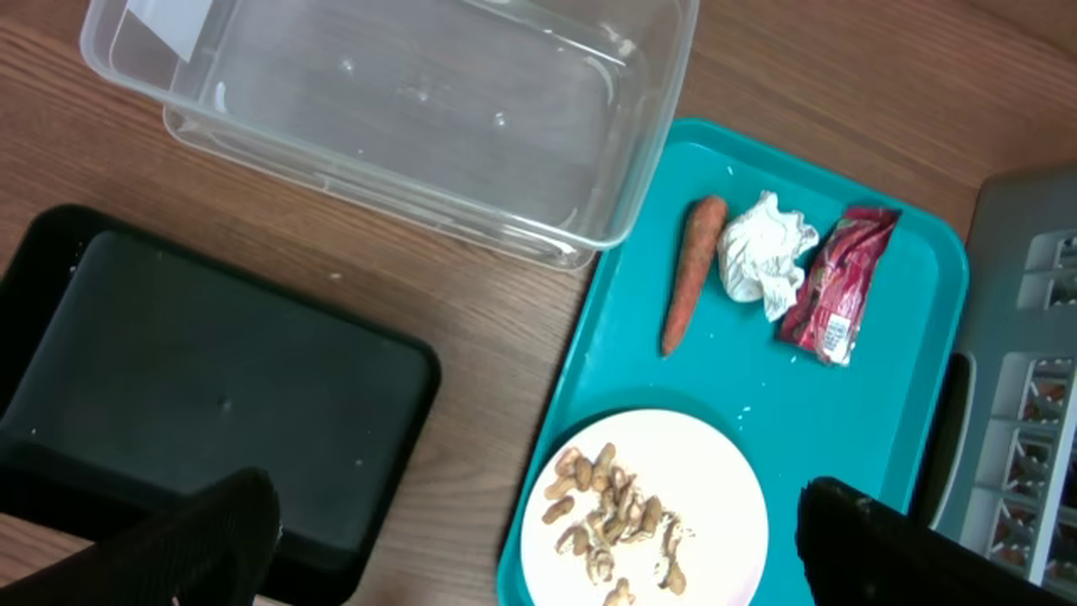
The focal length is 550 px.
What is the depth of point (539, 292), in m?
0.42
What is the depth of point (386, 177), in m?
0.31
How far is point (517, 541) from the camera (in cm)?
40.1
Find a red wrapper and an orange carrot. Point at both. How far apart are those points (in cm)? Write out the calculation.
Red wrapper: pixel (820, 325), depth ≈ 42.2 cm
Orange carrot: pixel (709, 212), depth ≈ 40.9 cm
Difference across the image ≈ 12.4 cm
Depth difference = 42.2 - 40.9 = 1.3 cm
Total distance = √(difference across the image² + depth difference²) = √(12.4² + 1.3²) = 12.5 cm
